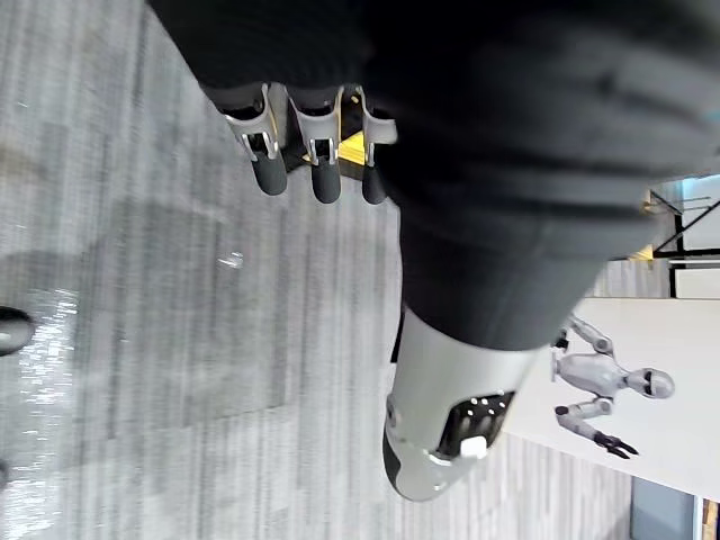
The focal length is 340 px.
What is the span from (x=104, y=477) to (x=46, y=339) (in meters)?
0.216

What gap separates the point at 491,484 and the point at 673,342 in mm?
661

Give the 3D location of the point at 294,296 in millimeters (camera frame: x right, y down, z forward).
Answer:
(-155, 37, 668)

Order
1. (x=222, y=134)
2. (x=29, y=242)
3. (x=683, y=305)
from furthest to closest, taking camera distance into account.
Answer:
(x=683, y=305)
(x=222, y=134)
(x=29, y=242)

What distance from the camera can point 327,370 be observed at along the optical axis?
70.7 cm

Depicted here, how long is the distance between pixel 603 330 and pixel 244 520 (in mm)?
976

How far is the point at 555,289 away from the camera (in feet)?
0.206

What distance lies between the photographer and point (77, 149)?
48.5 cm

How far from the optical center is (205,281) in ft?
1.871

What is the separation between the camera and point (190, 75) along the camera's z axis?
0.578 m

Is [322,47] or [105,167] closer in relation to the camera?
[322,47]

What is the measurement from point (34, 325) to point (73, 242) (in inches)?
4.83

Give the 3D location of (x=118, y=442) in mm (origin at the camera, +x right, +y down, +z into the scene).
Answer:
(-378, 246, 497)

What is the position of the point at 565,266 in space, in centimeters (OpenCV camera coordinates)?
(3.4, -0.2, 6.0)

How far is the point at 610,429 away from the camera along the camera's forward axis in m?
0.891

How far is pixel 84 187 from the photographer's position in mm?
486

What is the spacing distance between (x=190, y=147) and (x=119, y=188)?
0.430ft

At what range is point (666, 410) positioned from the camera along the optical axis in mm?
801

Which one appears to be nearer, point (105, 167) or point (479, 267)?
point (479, 267)

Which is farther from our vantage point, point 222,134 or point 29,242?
point 222,134

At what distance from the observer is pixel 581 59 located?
0.043m

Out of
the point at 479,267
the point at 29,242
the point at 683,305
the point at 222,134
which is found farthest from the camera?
the point at 683,305

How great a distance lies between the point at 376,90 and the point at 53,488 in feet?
2.201
